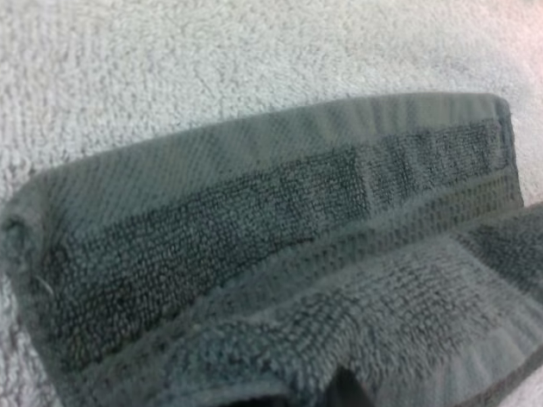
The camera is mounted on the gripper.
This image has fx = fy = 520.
how far away is the spot at pixel (73, 287) from the camera in this shot
(in meters) Answer: 0.089 meters
Judging by depth only, is the spot at pixel (10, 241) nearer to the viewer than the spot at pixel (467, 48)? Answer: Yep
Can you tell how far the spot at pixel (139, 272) is from the camera (meters)? Answer: 0.096 meters
What depth does the camera see the spot at pixel (475, 55) at (meters)? Answer: 0.257 meters
What's the range from the camera to the spot at pixel (68, 250) (meters)? Answer: 0.089 meters
